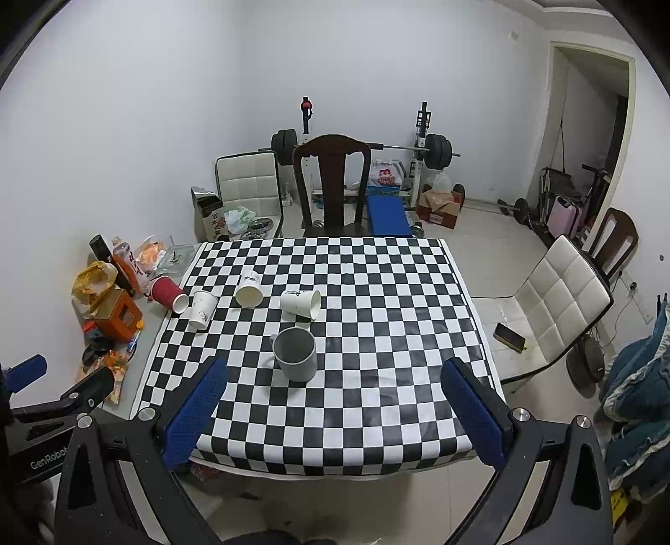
> How far does the checkered table near (x=377, y=377) lie from the point of view of this shot, in cm? Answer in a sentence.
From the lens, the checkered table near (x=377, y=377) is about 51.2 cm away.
> Which object, the white mug near (x=295, y=353) or the red paper cup near (x=168, y=294), has more distance to the camera? Answer in a sentence.
Ranking the white mug near (x=295, y=353) and the red paper cup near (x=168, y=294) by depth, the farther comes out as the red paper cup.
> What's the distance to the surface at (x=258, y=247) from the camera position, in cm? Answer in a sentence.
From the viewpoint of this photo, the surface at (x=258, y=247) is 82.7 cm away.
> Say which is nearer to the lens: the surface at (x=498, y=320) or the surface at (x=303, y=106). Answer in a sentence.
Measured from the camera, the closer of the surface at (x=498, y=320) and the surface at (x=303, y=106) is the surface at (x=498, y=320).
> Compare the depth of the surface at (x=414, y=140) and the surface at (x=283, y=100). Which is farther? Answer in a sentence.
For the surface at (x=414, y=140) versus the surface at (x=283, y=100), the deeper object is the surface at (x=414, y=140).
> What is the distance between the camera and the surface at (x=195, y=208), in cm? Answer in a sentence.
The photo places the surface at (x=195, y=208) at a depth of 119.1 cm.
